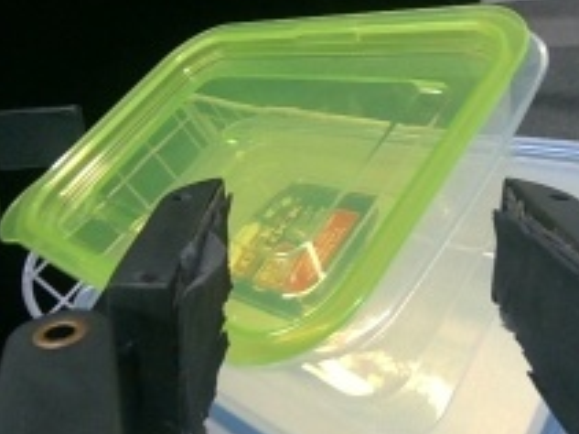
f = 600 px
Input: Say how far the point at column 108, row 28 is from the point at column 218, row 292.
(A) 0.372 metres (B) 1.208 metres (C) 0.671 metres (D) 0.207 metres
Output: (B) 1.208 metres
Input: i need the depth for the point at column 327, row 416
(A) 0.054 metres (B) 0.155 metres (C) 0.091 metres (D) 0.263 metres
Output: (B) 0.155 metres
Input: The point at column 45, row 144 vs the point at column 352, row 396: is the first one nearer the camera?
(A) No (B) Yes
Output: (A) No
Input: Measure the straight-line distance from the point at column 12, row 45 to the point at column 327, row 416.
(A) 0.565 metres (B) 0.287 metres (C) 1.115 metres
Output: (C) 1.115 metres
